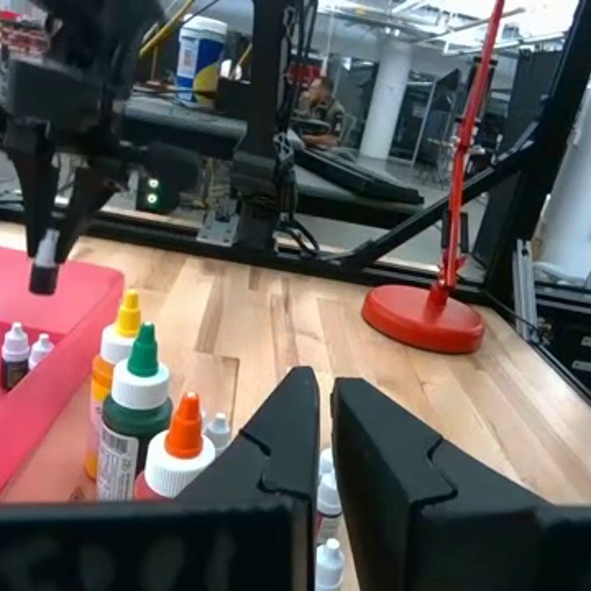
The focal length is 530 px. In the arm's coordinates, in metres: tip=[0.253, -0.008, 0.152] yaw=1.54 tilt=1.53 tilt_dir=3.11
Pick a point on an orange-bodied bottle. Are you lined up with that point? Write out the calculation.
Orange-bodied bottle: at (119, 353)
Spot straight below the gripper: below the picture
Offset right in the picture ≈ -0.082 m
Offset up in the picture ≈ 0.160 m
Picture right, in the arm's axes = (cos(yaw), sin(yaw)) = (cos(1.54), sin(1.54)) = (0.031, 1.000)
Picture up, in the arm's axes = (-sin(yaw), cos(yaw)) = (-1.000, 0.031)
Move = offset right × picture right + offset up × picture up = -0.082 × (0.031, 1.000) + 0.160 × (-1.000, 0.031) = (-0.163, -0.077) m
Goal = tip + move = (0.253, -0.008) + (-0.163, -0.077) = (0.090, -0.085) m
Distance to move = √((-0.163)² + (-0.077)²) = 0.180 m
Lined up (within 0.02 m)? 0.180 ≥ 0.02, so no
